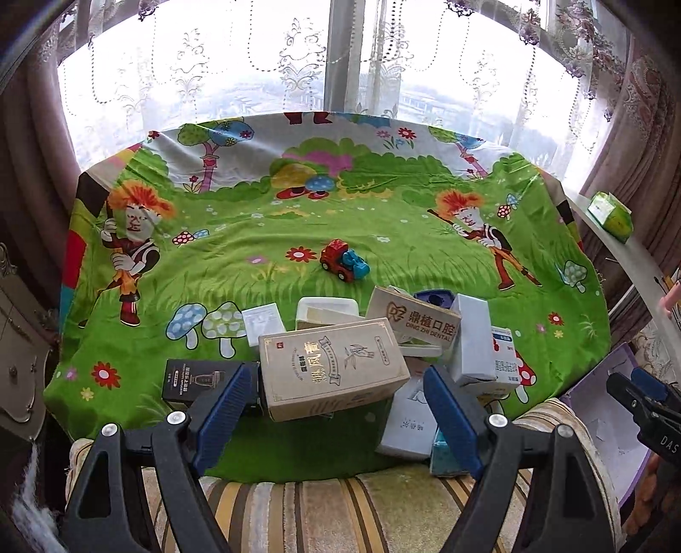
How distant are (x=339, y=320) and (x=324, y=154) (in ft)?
1.315

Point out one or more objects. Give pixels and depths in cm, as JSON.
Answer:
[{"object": "tan carton", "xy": [332, 370], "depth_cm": 16.3}, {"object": "dental carton", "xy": [415, 319], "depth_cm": 21.2}, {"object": "black carton", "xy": [200, 381], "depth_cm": 18.2}, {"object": "toy truck", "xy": [344, 260], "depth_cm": 31.5}, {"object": "green cartoon cloth", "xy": [298, 221], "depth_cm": 40.4}]

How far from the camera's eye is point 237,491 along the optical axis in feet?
0.449

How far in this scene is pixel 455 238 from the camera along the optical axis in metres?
0.411

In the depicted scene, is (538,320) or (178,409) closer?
(178,409)

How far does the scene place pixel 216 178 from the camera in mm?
432

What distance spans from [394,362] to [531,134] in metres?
0.845

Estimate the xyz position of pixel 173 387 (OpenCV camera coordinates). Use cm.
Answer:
(-13.0, 7.5, 17.2)

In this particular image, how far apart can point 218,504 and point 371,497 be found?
103 mm

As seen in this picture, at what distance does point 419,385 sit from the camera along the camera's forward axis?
201mm

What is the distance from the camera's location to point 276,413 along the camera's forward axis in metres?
0.153

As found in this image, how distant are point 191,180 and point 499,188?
0.624 metres

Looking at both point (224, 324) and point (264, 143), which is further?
point (264, 143)

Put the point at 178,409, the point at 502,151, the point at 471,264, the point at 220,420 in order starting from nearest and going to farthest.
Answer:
the point at 220,420 < the point at 178,409 < the point at 471,264 < the point at 502,151

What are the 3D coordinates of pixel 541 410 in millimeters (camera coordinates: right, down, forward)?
(215, 122, 192)

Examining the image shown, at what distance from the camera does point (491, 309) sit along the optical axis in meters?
0.309

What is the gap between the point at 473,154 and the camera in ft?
1.738

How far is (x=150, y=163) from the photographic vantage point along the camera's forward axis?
0.350 m
